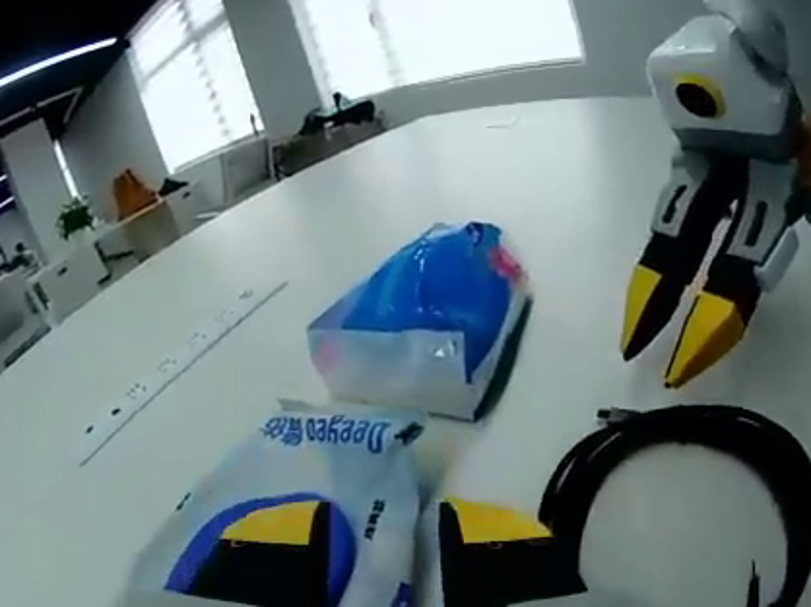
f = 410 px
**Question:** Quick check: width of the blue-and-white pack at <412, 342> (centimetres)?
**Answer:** about 8.9 cm

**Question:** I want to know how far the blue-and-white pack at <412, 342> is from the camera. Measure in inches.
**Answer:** about 8.2 in

